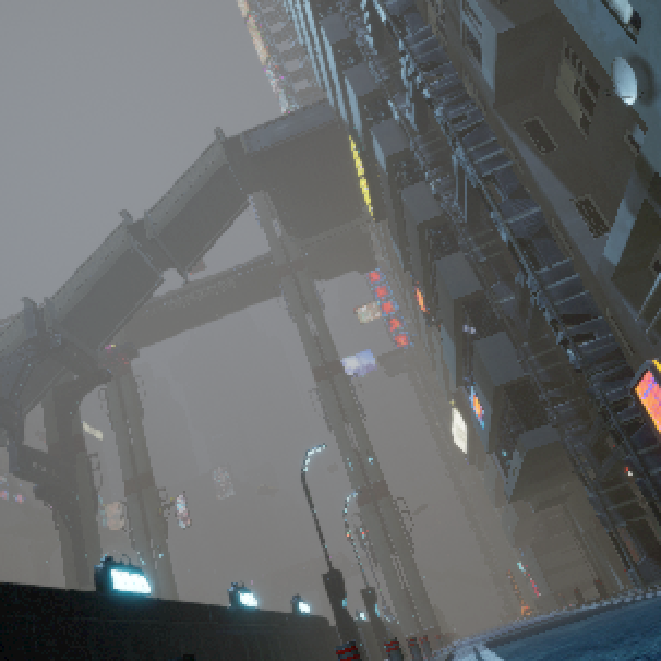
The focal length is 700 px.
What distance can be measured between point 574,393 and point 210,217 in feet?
87.2

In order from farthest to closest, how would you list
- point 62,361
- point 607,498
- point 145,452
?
point 145,452
point 62,361
point 607,498

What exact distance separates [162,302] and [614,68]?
1865 inches

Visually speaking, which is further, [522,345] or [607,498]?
[522,345]

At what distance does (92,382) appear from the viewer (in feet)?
131

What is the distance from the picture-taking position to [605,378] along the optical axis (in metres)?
15.0

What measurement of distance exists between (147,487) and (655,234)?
41.0 meters

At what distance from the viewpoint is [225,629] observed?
12.3 meters

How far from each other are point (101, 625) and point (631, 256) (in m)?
13.9

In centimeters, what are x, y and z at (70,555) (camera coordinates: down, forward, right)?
(1203, 3721, -1415)

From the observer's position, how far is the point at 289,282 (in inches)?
2104

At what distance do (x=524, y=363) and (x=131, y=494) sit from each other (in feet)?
120

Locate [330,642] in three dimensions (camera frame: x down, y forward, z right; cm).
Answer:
(921, 2141, -13)

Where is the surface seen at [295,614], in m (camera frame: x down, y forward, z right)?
(7.43, 18.88, -1.03)

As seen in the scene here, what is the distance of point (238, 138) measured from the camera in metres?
38.5

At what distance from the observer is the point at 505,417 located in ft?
77.8

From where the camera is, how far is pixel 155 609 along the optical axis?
33.0 feet

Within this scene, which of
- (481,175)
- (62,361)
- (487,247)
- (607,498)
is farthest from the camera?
(62,361)

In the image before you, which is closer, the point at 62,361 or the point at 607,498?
the point at 607,498

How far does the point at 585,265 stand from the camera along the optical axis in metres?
18.9

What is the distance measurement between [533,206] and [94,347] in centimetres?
3039

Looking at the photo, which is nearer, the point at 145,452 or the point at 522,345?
the point at 522,345

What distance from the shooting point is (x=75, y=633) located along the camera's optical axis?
738cm
